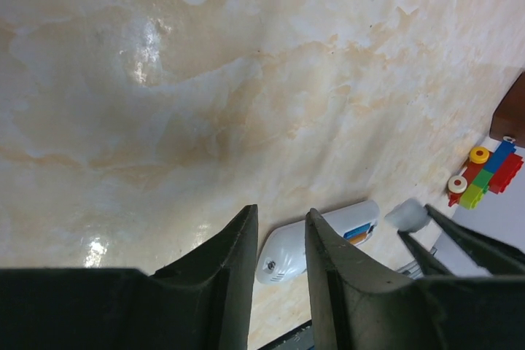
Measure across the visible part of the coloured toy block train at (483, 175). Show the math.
Real size ~ 14.2 cm
Endpoints: (461, 205), (511, 139)
Size in the image = sqrt((511 - 461)**2 + (205 - 139)**2) = 83 px
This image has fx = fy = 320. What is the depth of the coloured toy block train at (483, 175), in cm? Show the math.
Depth = focal length * real size / size in the image = 320 * 14.2 / 83 = 54.7 cm
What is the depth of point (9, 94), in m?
0.08
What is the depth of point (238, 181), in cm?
16.5
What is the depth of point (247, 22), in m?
0.12
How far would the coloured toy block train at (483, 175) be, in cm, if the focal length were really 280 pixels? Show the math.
Depth = focal length * real size / size in the image = 280 * 14.2 / 83 = 47.9 cm
